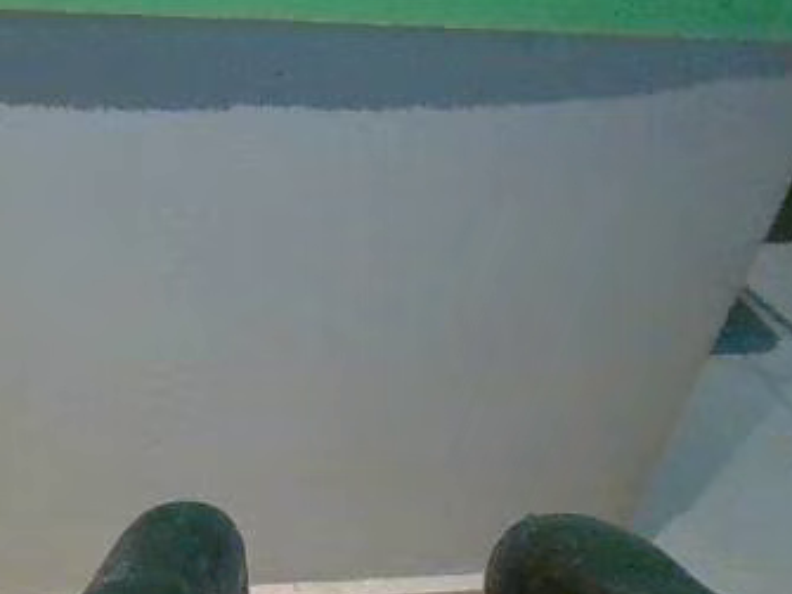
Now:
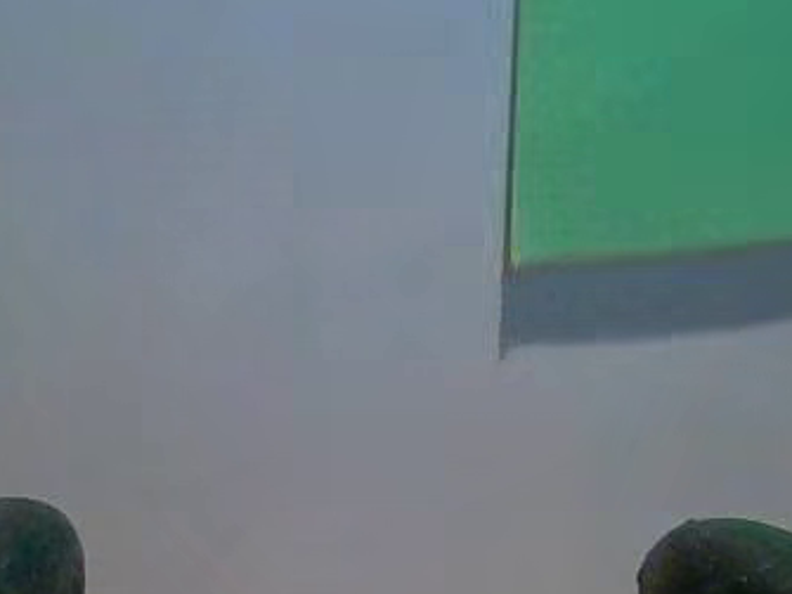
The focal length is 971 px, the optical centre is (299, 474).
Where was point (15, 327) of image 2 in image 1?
out of view
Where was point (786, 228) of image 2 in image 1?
out of view
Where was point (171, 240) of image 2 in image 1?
out of view
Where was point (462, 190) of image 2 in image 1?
out of view
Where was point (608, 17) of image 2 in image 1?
out of view
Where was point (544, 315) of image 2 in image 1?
out of view
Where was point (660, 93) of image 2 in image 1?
out of view
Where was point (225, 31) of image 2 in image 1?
out of view
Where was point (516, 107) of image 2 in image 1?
out of view
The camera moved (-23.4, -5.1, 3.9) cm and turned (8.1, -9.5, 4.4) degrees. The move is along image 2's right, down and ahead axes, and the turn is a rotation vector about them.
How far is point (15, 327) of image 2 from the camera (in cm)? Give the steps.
Same point in image 1: out of view, so can't triangulate
Depth by eye ≈ 53.9 cm
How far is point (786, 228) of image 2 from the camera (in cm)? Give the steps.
Same point in image 1: out of view, so can't triangulate
Depth by eye ≈ 52.0 cm
